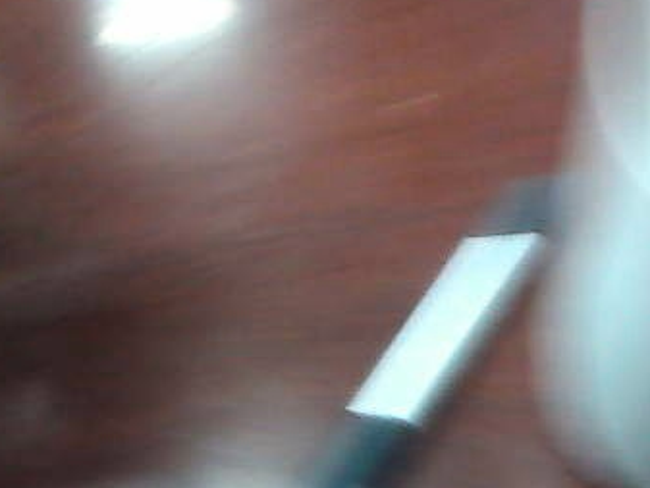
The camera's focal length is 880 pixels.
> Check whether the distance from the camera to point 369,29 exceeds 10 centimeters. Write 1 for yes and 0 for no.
1
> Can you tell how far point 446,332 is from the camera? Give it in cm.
21.0 centimeters
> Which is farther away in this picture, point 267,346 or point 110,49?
point 110,49
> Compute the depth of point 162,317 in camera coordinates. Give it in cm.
22.1 centimeters
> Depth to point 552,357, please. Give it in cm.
20.6 centimeters
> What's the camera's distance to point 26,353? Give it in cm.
21.8 centimeters
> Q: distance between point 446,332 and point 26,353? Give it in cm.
10.5 centimeters
